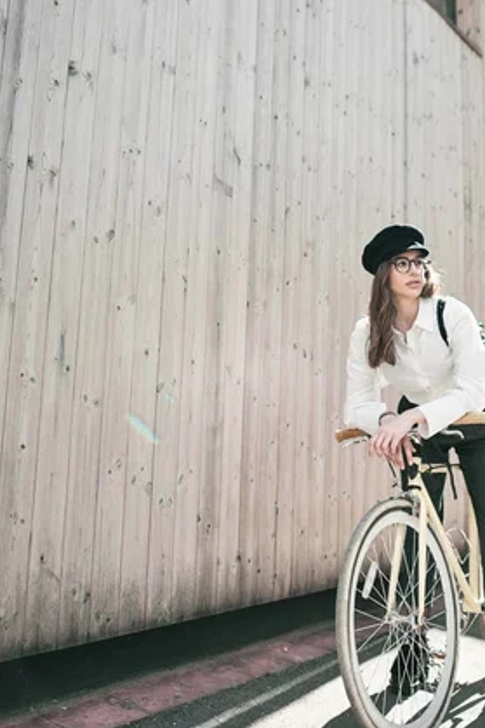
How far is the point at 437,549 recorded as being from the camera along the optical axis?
271 cm

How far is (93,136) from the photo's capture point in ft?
10.3

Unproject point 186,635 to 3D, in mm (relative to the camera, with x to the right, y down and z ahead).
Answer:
(-254, 1233, 3488)

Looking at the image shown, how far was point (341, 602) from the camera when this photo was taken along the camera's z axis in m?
2.39

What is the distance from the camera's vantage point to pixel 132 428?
3273mm

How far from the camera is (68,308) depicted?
9.91 feet

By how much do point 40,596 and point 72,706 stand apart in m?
0.40

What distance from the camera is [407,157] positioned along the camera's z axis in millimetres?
5521

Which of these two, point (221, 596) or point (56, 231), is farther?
point (221, 596)

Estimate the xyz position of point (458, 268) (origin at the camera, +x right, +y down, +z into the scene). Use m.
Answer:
(1.80, -0.80, 6.18)

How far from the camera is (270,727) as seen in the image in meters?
2.70

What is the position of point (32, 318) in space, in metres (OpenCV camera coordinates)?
(-0.82, -0.18, 2.88)

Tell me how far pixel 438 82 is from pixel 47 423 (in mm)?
4738

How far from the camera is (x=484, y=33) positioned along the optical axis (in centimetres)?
706

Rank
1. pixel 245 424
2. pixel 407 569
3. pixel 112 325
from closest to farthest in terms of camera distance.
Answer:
pixel 407 569 < pixel 112 325 < pixel 245 424

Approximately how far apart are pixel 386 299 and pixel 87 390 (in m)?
1.27

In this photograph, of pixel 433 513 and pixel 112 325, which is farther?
pixel 112 325

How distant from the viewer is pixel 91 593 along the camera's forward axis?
10.1 feet

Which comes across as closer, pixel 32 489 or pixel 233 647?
pixel 32 489

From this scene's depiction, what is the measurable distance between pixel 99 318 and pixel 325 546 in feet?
6.91

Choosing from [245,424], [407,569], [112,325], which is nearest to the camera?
[407,569]

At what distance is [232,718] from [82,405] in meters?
1.30

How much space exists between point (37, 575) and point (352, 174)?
3216 mm
